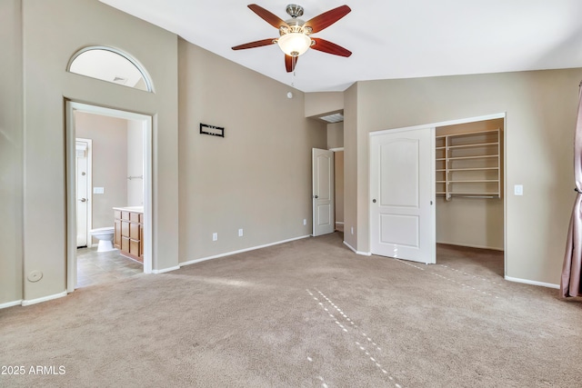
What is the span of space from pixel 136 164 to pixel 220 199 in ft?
8.29

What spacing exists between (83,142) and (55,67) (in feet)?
9.75

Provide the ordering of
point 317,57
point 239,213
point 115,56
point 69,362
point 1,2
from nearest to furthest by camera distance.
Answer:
point 69,362 < point 1,2 < point 115,56 < point 317,57 < point 239,213

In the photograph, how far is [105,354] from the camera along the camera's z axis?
180 cm

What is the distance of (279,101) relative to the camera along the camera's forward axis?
5.38 meters

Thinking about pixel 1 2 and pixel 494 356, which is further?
pixel 1 2

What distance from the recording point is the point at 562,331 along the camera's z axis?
6.94 feet

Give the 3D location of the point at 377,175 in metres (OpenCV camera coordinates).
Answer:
(1.47, -0.31, 4.48)

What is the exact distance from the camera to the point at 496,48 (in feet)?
9.61

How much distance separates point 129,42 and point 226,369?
3.65 metres

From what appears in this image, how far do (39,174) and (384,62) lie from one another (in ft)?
14.1

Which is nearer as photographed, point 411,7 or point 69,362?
point 69,362

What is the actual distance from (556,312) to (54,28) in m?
5.59

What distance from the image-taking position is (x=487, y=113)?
3475mm

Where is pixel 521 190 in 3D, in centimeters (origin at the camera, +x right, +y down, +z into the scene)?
(281, -4, 322)

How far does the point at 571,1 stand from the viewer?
6.99ft

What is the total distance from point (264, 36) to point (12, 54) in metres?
2.56

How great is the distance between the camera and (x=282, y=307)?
254 centimetres

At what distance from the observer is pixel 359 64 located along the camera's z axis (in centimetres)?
387

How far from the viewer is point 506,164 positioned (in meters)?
3.30

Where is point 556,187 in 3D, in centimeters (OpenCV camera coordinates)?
(304, -7, 302)

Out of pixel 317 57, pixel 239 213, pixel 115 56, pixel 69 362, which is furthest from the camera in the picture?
pixel 239 213

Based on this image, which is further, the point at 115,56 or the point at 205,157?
the point at 205,157
